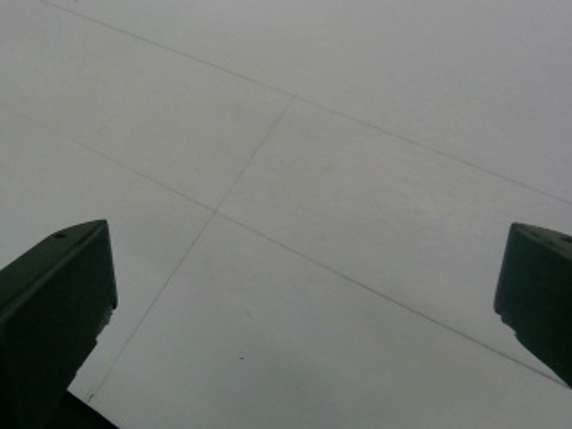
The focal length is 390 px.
### Camera-to-point (351, 401) range? I need it in mm.
about 172 mm

### Distance, point (471, 211) to point (445, 328)? I need it in mm.
about 65 mm

### I'm trying to figure out how much farther back point (549, 81) is than point (445, 328). Any idea? I need it in mm.
about 67 mm

### Can you estimate how far point (549, 81) is from point (351, 401)? I need it in mm.
about 231 mm

### What's the straight distance from point (106, 206) over to point (519, 376)? I need it in mm.
about 222 mm

### please estimate depth for point (471, 211)
I need it in mm.
about 212 mm

